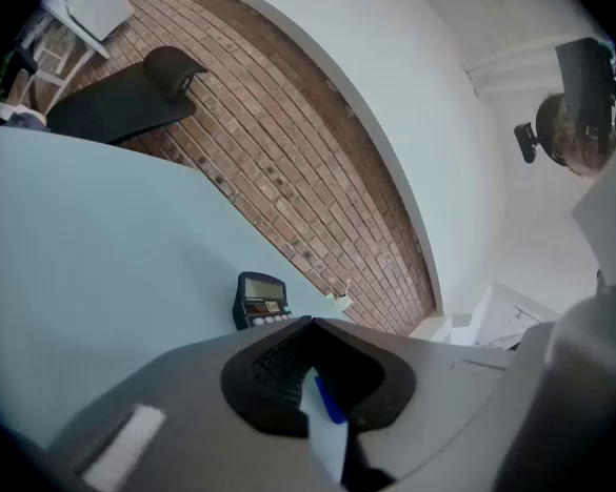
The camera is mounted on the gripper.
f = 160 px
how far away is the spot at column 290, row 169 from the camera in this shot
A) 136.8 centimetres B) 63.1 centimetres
B)
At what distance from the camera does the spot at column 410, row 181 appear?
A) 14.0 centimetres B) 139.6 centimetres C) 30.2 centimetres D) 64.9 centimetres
D)
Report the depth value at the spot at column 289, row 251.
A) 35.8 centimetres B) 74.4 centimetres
B)
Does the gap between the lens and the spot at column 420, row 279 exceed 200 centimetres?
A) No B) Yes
A)
